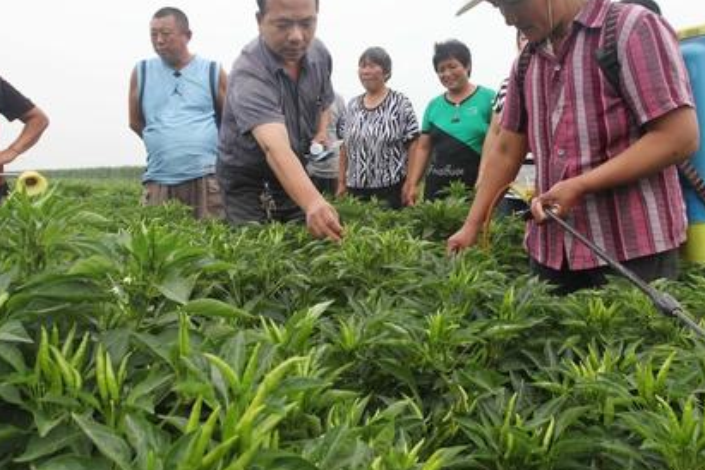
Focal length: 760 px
please estimate depth for the dark trousers at pixel x=601, y=273
(in centimeters) Spell it out.
one hundred ninety-five centimetres
What distance separates the person in plaid shirt at pixel x=582, y=112 from the camera, in centimeters? Spell it out.
one hundred eighty-eight centimetres
Estimate depth: the plaid shirt at pixel x=601, y=136. (in centimeters) Spell it out.
one hundred eighty-eight centimetres
